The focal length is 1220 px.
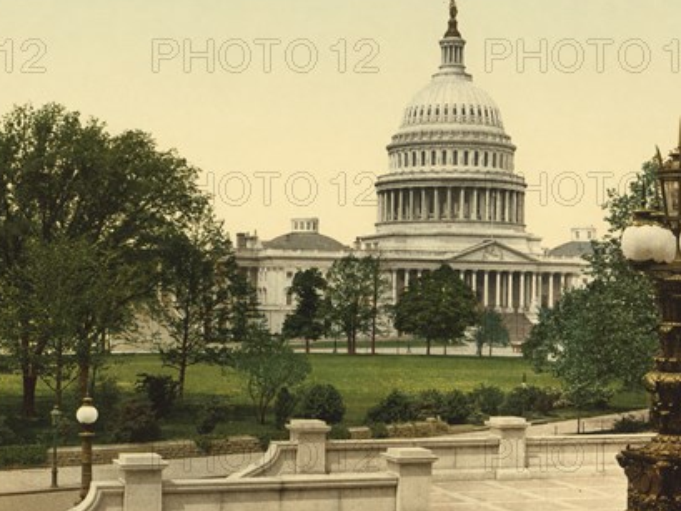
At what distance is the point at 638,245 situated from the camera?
36.6ft

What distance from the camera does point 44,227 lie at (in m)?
53.3

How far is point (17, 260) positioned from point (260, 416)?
12.6m

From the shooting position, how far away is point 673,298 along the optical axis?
11.3 metres

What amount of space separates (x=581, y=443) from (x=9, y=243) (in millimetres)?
30179

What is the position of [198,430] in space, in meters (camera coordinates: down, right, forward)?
(6.87, -5.56, 47.77)

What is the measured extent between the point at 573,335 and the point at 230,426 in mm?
15125

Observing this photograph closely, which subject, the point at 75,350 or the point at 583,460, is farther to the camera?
the point at 75,350

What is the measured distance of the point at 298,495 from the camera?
852 inches

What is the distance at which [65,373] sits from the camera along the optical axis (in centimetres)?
5113

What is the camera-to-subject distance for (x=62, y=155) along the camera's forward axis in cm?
5379

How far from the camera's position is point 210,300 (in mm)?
57803

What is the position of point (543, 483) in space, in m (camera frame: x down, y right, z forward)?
(5.40, 4.81, 28.92)

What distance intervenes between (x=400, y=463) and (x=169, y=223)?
3695 cm

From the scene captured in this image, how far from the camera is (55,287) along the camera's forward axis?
157ft

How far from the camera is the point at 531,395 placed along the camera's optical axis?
62191 millimetres

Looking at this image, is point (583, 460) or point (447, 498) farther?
point (583, 460)

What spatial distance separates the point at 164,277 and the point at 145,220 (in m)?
2.78

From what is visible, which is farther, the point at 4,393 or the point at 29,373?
the point at 4,393

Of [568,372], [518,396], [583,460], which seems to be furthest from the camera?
[518,396]

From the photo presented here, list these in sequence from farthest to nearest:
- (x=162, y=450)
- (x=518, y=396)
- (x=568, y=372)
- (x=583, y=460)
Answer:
1. (x=518, y=396)
2. (x=568, y=372)
3. (x=162, y=450)
4. (x=583, y=460)

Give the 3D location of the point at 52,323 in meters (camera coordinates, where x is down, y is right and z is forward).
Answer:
(2.67, -11.28, 47.50)

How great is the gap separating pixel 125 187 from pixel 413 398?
53.6 ft
